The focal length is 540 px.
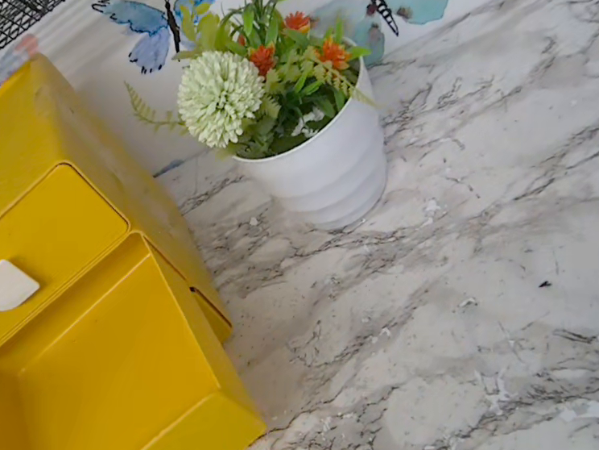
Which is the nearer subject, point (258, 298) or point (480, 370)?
point (480, 370)

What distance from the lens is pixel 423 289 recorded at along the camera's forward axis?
1.430 feet

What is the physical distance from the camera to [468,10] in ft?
1.960

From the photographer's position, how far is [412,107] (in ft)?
1.827

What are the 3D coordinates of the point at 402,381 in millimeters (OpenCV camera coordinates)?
(71, 105, 400)

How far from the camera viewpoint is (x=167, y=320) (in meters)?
0.413

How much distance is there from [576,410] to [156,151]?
1.675ft

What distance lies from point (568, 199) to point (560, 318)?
0.297 feet

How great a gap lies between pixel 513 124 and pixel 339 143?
163 mm

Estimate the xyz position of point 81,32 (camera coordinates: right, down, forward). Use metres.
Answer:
(-0.234, -0.190, 0.557)

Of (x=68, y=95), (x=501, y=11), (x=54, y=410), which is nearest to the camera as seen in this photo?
(x=54, y=410)

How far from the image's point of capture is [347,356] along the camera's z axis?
1.409 ft

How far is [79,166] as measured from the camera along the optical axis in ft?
1.131

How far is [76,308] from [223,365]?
0.600 ft

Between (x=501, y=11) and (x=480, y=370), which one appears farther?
(x=501, y=11)

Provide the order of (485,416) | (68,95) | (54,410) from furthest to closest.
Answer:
(68,95), (54,410), (485,416)

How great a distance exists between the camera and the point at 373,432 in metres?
0.387

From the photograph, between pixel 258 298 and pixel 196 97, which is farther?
pixel 258 298

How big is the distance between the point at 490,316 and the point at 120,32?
0.439 m

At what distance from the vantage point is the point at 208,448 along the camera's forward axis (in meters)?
0.318

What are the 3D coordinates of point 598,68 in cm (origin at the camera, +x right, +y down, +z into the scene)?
(23.4, -11.5, 48.7)

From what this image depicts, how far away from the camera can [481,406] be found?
1.211 feet

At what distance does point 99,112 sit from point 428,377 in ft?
1.500
